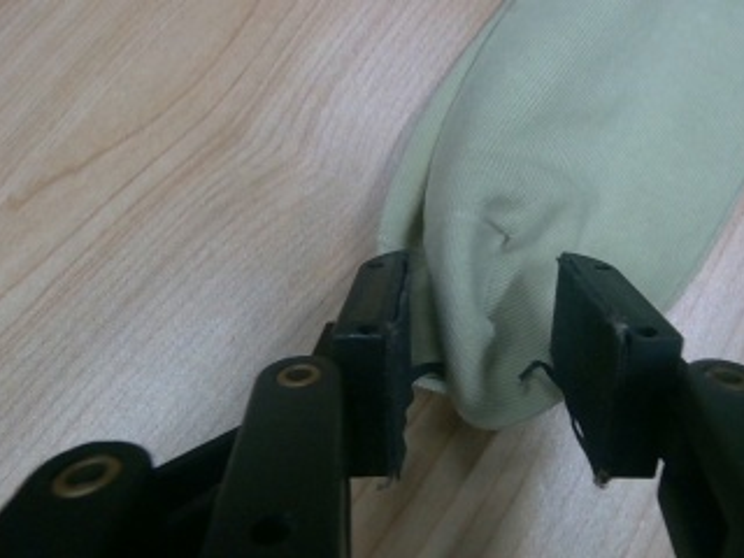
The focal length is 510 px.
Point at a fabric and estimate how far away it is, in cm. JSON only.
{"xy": [610, 101], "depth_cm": 11.4}
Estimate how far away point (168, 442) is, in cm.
11.1
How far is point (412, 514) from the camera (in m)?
0.110
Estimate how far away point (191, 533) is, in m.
0.059
